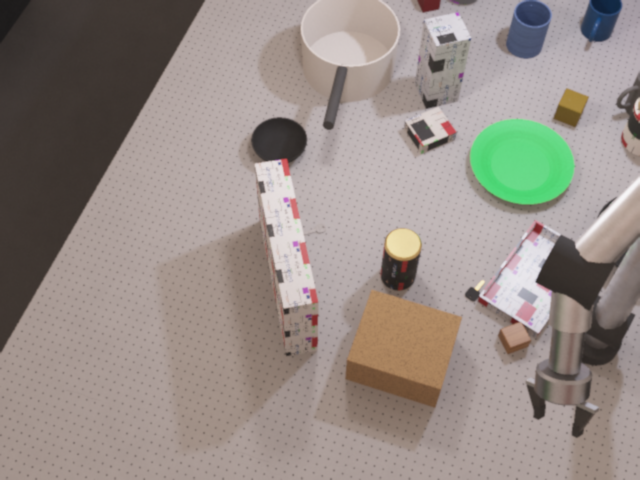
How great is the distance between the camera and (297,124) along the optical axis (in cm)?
192.7

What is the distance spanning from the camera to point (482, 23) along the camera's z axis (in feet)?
6.923

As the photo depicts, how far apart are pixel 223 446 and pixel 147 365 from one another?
0.667 ft

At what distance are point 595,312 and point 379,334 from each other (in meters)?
0.364

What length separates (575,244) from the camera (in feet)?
3.838

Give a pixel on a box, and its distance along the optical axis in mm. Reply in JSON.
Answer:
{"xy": [287, 258], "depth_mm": 1587}

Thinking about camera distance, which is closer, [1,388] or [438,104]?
[1,388]

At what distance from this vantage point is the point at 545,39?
2088 millimetres

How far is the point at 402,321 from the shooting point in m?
1.649

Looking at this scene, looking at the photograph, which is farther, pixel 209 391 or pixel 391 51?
pixel 391 51

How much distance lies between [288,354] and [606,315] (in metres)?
0.545

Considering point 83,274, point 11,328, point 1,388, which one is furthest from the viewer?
point 11,328

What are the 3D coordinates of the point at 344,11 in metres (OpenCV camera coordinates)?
(0.052, -0.484, 2.038)

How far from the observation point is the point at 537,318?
5.724 feet

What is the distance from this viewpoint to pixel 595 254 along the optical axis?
1150 millimetres

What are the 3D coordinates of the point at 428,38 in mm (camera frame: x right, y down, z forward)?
(209, -389, 1857)

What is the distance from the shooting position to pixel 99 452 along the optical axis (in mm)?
1614

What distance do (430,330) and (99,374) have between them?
582 mm
